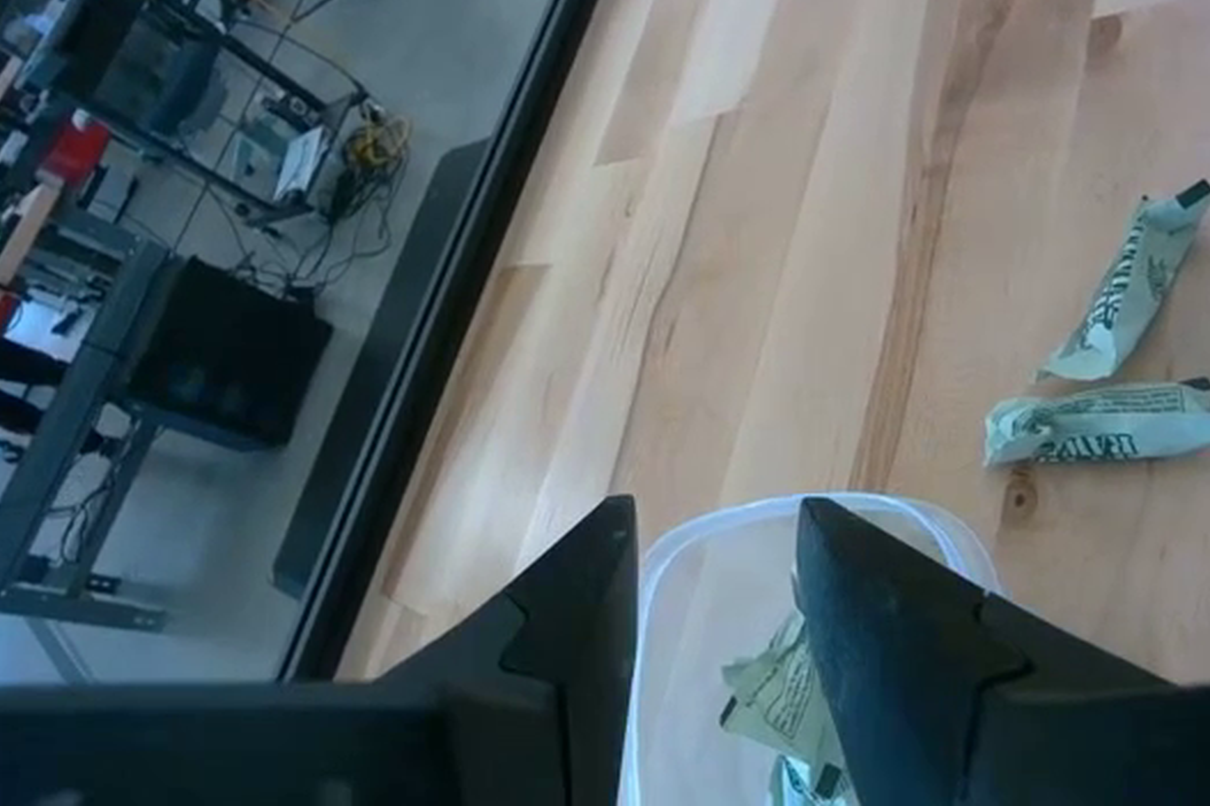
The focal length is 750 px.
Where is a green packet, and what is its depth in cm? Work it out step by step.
Position in the image: (1133, 290)
Edge pixels: (1077, 377), (1187, 189)
Apparent size = √((1187 − 1077)² + (377 − 189)²) = 218 px
Real size ≈ 5.1 cm
Depth = focal length × real size / apparent size = 750 × 5.1 / 218 = 17.5 cm
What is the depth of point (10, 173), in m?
3.13
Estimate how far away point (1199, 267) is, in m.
0.18
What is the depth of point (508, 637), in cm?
6.5
